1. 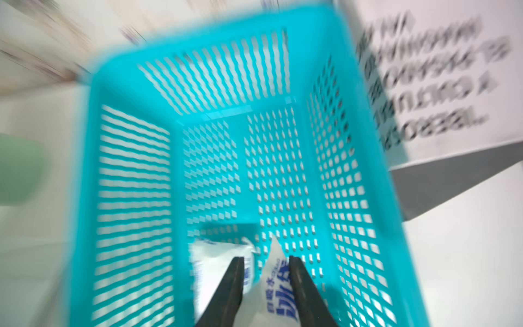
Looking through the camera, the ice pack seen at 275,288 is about 7 cm away.
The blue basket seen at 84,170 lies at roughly 17 cm from the camera.
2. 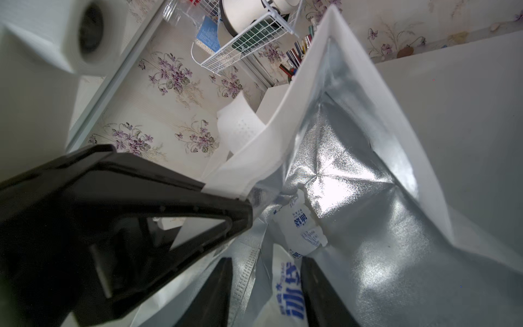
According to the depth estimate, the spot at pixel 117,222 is 8 cm from the camera.
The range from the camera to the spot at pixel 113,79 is 46 cm.
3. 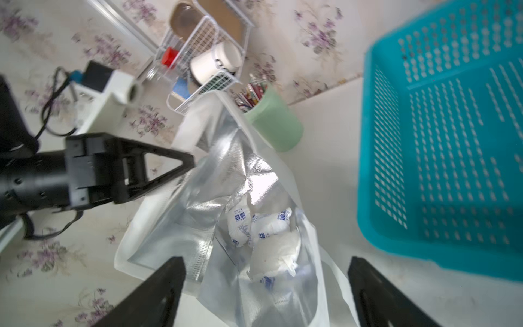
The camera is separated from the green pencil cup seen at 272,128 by 46 cm.
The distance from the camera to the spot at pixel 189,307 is 46 cm.
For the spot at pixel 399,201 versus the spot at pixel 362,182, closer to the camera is the spot at pixel 362,182.
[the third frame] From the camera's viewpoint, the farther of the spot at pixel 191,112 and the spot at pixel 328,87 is the spot at pixel 328,87.
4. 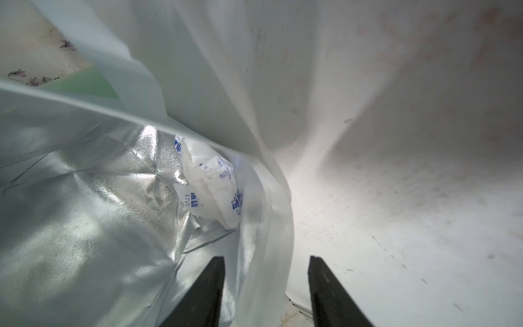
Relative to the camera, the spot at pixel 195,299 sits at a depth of 7 cm.
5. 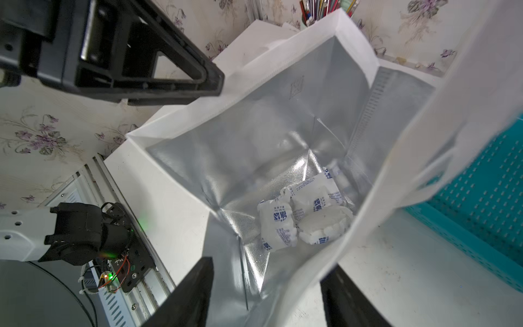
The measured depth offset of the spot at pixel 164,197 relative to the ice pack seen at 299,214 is 11 cm.
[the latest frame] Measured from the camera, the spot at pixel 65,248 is 29 cm away.
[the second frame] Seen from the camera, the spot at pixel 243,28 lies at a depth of 32 cm.
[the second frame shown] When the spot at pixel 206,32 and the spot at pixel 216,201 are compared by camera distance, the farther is the spot at pixel 206,32.
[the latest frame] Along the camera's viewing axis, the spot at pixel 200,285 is 8 cm out.
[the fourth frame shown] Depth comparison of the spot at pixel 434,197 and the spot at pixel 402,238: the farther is the spot at pixel 402,238.
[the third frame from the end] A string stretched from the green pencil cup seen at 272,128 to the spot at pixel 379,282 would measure 41 cm.
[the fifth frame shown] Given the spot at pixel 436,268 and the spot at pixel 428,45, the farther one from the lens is the spot at pixel 428,45.
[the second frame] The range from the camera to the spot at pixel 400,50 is 40 cm.
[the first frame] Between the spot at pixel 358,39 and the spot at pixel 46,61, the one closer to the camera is the spot at pixel 358,39.
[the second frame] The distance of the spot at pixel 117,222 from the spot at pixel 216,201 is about 4 cm.
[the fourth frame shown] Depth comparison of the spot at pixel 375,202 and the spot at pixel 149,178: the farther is the spot at pixel 149,178.
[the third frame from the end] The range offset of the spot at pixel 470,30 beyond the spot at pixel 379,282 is 21 cm.
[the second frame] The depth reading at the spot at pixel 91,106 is 44 cm.
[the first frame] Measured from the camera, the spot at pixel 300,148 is 25 cm away.
